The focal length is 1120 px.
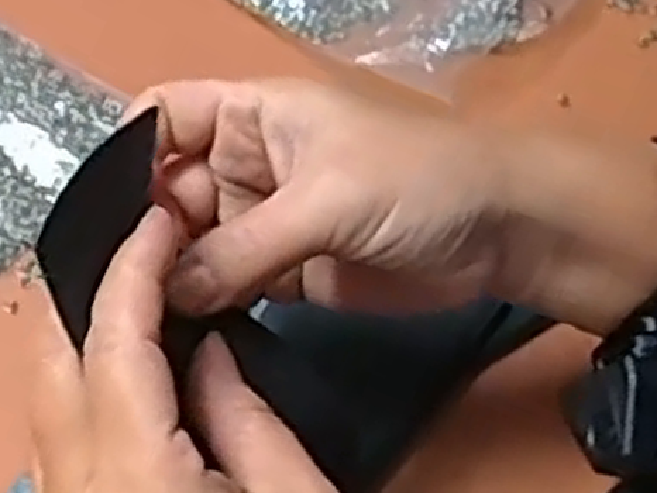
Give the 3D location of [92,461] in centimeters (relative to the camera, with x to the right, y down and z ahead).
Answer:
(-5.2, 4.7, 24.1)

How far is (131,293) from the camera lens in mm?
251

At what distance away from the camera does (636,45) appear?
52.2 centimetres

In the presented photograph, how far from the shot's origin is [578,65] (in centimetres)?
51.5

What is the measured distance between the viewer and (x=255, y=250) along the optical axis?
0.982 ft

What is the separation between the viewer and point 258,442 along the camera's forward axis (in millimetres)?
265

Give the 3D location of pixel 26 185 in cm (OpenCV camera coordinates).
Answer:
(-12.7, -2.6, 46.1)

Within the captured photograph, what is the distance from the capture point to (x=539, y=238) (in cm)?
33.1

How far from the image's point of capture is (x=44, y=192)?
0.46m

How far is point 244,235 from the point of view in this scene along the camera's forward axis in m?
0.30

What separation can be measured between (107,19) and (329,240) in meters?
0.32

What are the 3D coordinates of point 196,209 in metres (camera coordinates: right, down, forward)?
(-0.040, -0.011, 0.334)

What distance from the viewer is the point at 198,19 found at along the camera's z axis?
0.55 meters
